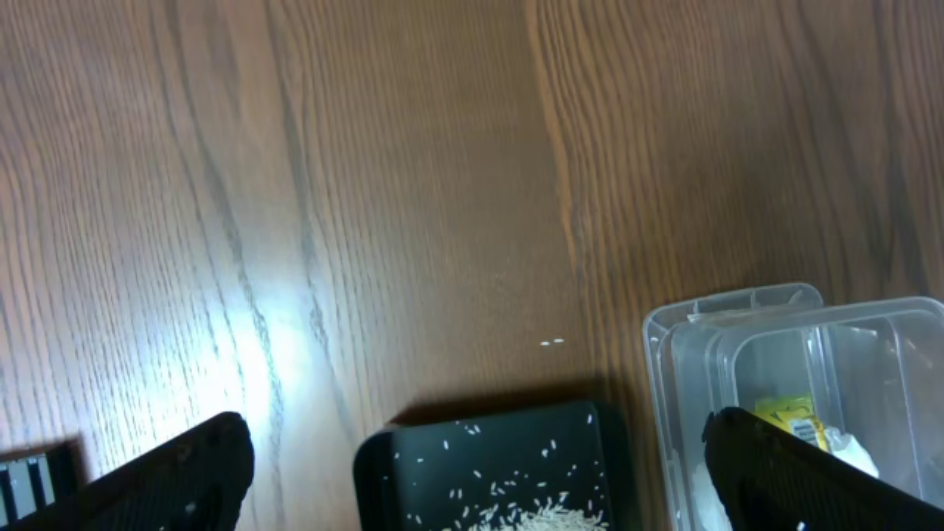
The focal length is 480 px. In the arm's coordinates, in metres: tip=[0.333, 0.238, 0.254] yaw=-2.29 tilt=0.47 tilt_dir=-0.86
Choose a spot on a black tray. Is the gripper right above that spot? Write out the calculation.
Black tray: pixel (387, 471)
Spot straight below the gripper: (447, 315)
Error right in the picture ≈ -0.043 m
Error up in the picture ≈ -0.118 m
Picture right, in the arm's axes = (cos(yaw), sin(yaw)) = (cos(-2.29), sin(-2.29)) = (-0.659, -0.752)
Picture up, in the arm's axes = (-sin(yaw), cos(yaw)) = (0.752, -0.659)
Move = error right * picture right + error up * picture up = -0.043 * (-0.659, -0.752) + (-0.118) * (0.752, -0.659) = (-0.060, 0.110) m
Target = tip + move = (0.333, 0.238) + (-0.060, 0.110) = (0.273, 0.348) m
Length of the move = sqrt((-0.060)^2 + 0.110^2) = 0.125 m
Lined up (within 0.02 m)? 0.125 >= 0.02, so no
